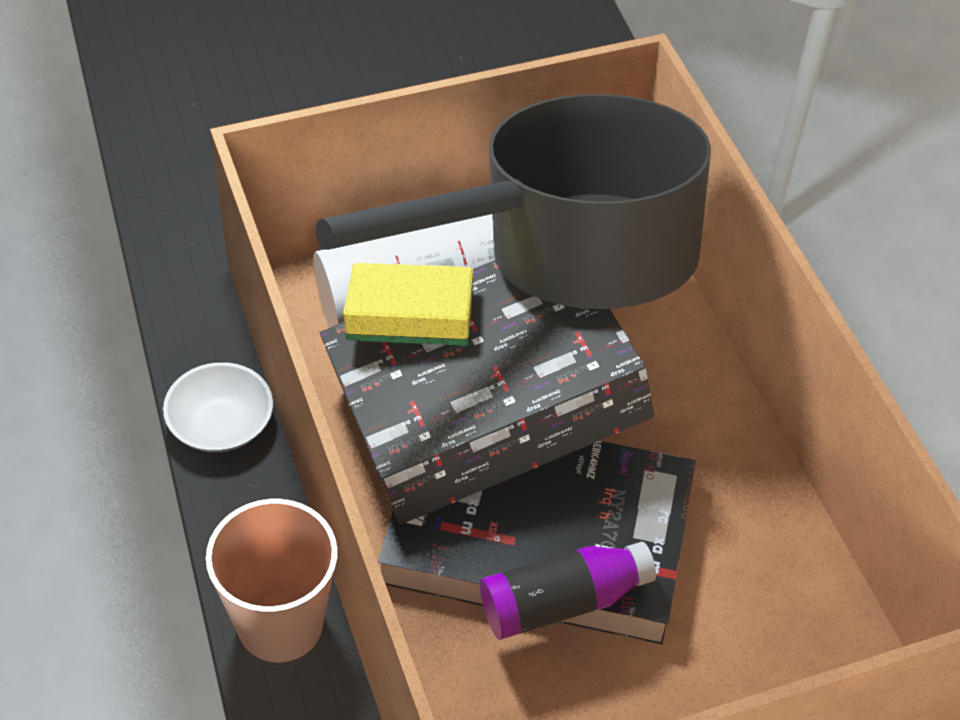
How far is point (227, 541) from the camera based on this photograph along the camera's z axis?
1.16 meters

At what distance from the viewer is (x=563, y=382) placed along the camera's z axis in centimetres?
120.7

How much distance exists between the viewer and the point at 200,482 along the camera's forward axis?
1288mm

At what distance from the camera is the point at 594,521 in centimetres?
123.8

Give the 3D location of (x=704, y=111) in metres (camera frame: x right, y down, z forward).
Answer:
(0.186, -0.206, 1.330)

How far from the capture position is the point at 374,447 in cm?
120.2

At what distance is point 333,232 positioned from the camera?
1091 mm

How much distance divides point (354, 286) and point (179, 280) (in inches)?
9.48

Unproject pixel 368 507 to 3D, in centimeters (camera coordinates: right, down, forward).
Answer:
(-8.9, 11.7, 127.6)

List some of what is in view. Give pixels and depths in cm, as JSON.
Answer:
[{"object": "sponge", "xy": [409, 303], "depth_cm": 123.2}, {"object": "cup", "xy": [274, 574], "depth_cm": 121.5}]

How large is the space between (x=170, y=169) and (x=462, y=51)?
1.064 ft

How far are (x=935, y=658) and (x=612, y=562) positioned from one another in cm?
23.9

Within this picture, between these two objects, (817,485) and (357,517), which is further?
(817,485)

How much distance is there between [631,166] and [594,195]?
42mm

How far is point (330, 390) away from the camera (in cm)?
134.6

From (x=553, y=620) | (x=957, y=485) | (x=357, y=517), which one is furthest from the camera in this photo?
(x=957, y=485)

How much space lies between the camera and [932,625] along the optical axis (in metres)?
1.17

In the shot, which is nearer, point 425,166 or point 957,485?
point 425,166
